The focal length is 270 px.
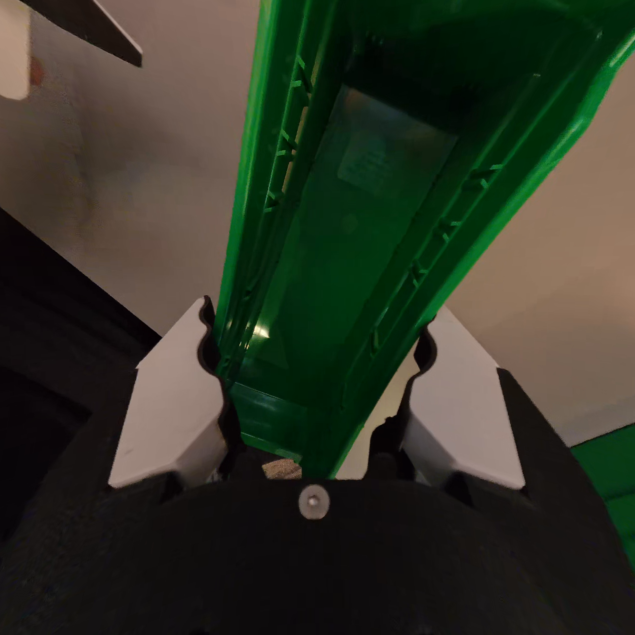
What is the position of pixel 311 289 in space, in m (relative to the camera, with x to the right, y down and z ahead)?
(-0.005, -0.021, 0.204)

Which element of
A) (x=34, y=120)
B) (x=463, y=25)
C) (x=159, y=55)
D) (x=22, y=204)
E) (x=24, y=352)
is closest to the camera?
(x=463, y=25)

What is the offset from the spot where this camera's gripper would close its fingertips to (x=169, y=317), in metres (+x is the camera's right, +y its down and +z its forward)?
(-0.135, 0.015, 0.091)

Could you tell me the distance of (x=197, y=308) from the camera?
0.113m

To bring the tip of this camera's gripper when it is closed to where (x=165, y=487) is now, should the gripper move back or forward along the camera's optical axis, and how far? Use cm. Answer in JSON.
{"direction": "back", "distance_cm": 9.8}

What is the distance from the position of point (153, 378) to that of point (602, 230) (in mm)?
270

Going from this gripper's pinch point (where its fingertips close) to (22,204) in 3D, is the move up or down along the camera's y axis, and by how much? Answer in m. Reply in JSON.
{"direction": "up", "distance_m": 0.074}

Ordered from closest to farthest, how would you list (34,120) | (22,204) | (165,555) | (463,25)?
(165,555), (463,25), (34,120), (22,204)

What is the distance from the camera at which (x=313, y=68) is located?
0.111m

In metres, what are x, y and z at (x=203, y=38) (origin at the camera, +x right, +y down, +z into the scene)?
(-0.067, -0.164, 0.156)

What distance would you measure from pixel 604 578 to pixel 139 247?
0.911 ft

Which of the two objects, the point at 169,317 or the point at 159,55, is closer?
the point at 159,55

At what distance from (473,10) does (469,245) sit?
3.24 inches

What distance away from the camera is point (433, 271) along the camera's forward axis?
11.4 centimetres

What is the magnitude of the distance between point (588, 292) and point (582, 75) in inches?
6.89

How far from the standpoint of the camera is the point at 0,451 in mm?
240

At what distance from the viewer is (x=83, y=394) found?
0.291m

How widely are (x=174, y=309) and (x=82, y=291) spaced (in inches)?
4.11

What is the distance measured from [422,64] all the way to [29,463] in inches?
16.97

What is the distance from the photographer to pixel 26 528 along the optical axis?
0.049 m

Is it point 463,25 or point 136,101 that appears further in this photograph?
point 136,101

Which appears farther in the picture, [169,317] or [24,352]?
[24,352]

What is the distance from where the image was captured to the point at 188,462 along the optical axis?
0.060m

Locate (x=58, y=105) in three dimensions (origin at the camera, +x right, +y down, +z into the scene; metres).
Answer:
(-0.173, -0.142, 0.179)

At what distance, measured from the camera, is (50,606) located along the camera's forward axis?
0.041 metres

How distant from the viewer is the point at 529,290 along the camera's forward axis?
201mm

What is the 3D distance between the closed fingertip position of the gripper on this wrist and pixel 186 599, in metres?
0.128
